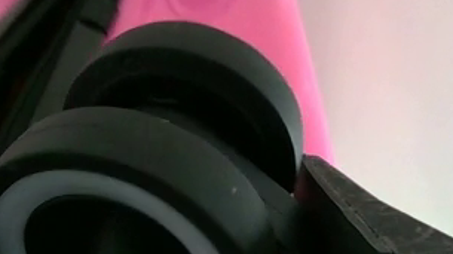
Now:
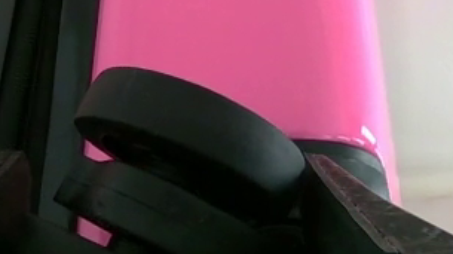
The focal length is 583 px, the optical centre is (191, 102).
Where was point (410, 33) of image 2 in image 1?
hidden
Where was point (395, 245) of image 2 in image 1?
on the gripper
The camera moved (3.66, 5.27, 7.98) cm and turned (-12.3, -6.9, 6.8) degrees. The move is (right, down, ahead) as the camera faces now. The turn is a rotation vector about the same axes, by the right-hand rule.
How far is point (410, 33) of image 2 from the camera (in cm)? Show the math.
Match in image 1: hidden, so can't triangulate
Estimated depth ≈ 69.0 cm
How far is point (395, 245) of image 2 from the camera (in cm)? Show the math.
Match in image 1: it moves with the camera, so can't triangulate
Estimated depth ≈ 8.7 cm
